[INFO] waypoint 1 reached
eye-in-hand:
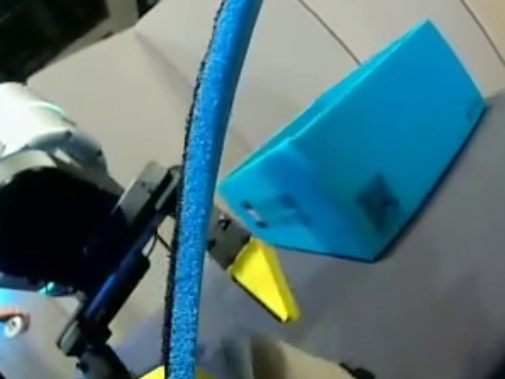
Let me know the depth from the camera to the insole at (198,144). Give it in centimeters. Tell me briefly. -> Close to 7.3cm.
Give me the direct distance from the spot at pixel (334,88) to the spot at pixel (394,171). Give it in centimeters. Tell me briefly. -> About 36.2cm.
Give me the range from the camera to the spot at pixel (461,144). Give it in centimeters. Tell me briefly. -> Around 38.3cm.
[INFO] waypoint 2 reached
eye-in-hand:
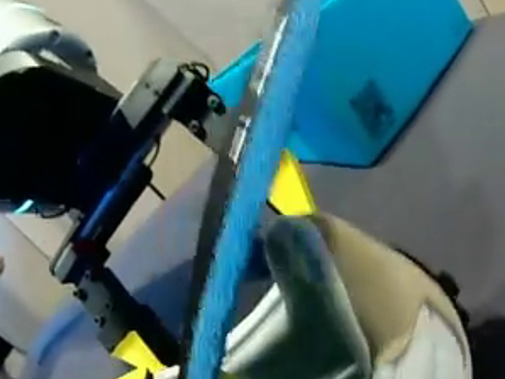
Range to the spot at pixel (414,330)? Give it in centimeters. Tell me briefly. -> I'd estimate 7.8cm.
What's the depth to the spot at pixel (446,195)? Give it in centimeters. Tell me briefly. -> Close to 23.2cm.
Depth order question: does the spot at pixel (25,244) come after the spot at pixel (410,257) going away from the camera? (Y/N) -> Y
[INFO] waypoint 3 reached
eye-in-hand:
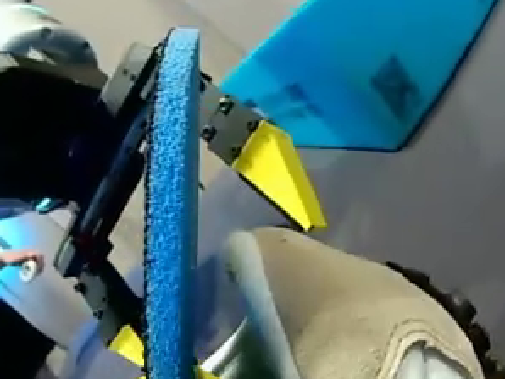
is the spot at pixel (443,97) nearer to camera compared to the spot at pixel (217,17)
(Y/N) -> Y
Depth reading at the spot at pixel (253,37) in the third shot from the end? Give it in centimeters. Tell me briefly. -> About 185.8cm.
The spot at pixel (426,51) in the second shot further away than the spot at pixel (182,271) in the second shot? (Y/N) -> N
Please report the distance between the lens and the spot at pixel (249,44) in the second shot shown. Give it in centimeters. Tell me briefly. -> 180.2cm from the camera.
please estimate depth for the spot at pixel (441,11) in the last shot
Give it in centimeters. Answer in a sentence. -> The spot at pixel (441,11) in the last shot sits about 29.5cm away.
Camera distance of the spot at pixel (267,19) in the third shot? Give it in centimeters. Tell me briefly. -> Its depth is about 172.3cm.
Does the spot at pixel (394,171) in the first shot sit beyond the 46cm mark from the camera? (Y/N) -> N
